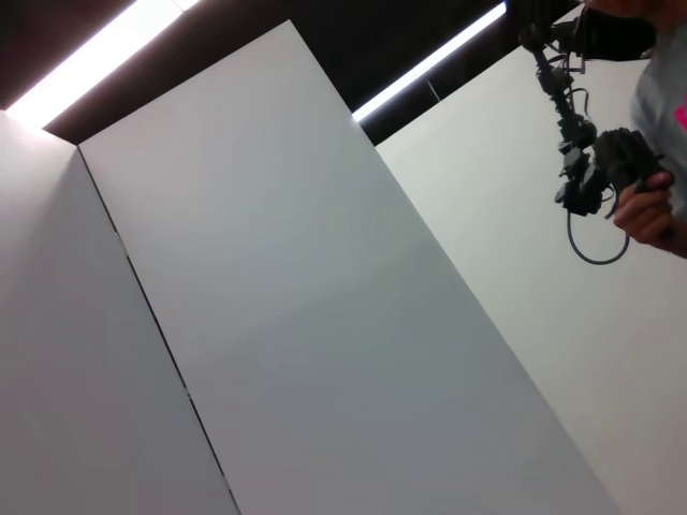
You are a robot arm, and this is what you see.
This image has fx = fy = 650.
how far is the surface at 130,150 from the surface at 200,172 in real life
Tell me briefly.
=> 13.5 cm or so.
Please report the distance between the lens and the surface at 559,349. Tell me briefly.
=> Close to 249.5 cm.
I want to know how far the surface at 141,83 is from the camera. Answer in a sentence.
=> I'd say 363.2 cm.
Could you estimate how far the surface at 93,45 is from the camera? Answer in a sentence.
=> It's roughly 294.2 cm from the lens.
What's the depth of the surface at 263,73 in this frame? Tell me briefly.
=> 106.3 cm from the camera.
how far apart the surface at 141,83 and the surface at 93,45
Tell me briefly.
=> 69.0 cm
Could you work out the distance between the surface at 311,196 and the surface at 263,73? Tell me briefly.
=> Straight line: 24.0 cm.
